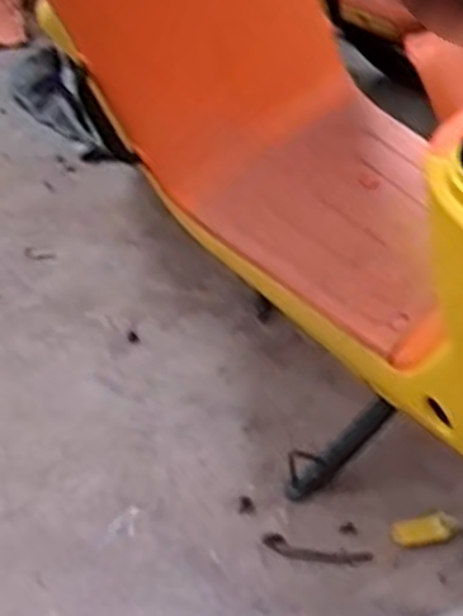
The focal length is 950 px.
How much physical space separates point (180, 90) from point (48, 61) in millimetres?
610

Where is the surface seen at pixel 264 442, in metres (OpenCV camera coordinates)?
(0.039, 0.158, 1.119)

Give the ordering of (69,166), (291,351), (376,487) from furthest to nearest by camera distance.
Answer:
(69,166) → (291,351) → (376,487)

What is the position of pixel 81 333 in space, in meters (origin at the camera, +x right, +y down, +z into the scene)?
(-0.190, 0.033, 1.223)

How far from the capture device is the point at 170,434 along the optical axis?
1.119m

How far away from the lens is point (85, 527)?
1009mm

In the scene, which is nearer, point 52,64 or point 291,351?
point 291,351

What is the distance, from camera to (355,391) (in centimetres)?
116.1

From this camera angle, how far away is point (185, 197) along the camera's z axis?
1.132 meters

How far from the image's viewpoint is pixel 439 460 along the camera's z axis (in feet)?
3.505

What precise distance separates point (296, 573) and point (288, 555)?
0.023m

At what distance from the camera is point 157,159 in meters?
1.104

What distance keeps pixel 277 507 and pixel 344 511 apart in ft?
0.246

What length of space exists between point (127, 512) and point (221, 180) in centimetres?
39.7

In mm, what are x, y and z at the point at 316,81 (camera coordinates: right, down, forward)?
(101, -268, 1114)

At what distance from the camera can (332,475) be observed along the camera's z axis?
3.493ft

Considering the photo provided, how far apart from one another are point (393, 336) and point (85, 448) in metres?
0.380

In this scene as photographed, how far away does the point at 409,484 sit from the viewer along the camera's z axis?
1.065m

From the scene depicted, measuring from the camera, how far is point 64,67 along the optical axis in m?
1.589

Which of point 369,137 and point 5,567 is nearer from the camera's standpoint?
point 5,567

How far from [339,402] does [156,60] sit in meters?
0.458

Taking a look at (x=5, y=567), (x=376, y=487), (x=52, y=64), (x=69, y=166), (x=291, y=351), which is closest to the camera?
(x=5, y=567)

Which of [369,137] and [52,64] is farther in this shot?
[52,64]
